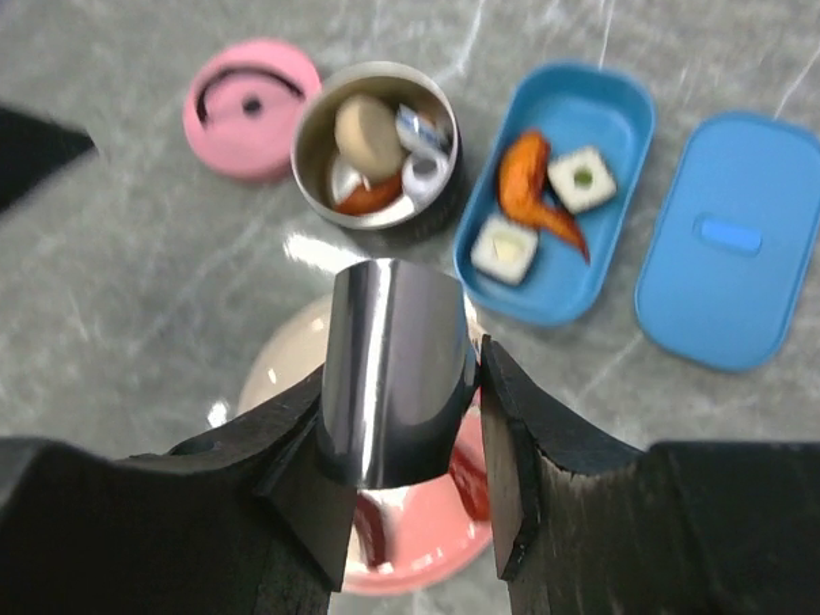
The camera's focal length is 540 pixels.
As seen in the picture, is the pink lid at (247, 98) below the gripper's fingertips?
No.
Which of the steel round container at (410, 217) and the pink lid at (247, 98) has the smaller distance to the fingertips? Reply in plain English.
I'd say the steel round container.
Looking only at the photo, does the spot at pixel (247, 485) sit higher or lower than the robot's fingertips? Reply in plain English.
In the photo, the spot at pixel (247, 485) appears lower than the robot's fingertips.
